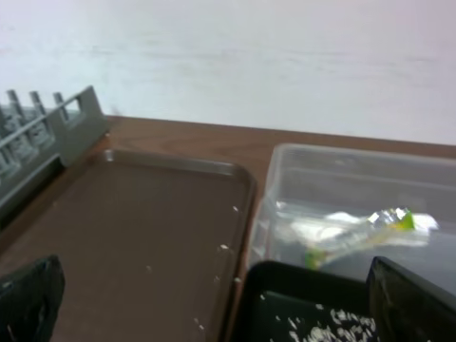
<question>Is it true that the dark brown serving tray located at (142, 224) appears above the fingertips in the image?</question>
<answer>Yes.</answer>
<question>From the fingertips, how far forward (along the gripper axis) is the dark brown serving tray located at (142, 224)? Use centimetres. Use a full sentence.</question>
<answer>Along the gripper's pointing direction, the dark brown serving tray located at (142, 224) lies ahead of the fingertips by 27.4 centimeters.</answer>
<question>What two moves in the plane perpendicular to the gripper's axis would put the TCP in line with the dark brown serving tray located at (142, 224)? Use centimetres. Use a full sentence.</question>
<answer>Aligning the claw with the dark brown serving tray located at (142, 224) in the tool frame takes 9.3 centimeters to the left and 16.8 centimeters down.</answer>
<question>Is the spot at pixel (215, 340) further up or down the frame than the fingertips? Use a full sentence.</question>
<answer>In the frame, the spot at pixel (215, 340) appears further down.</answer>
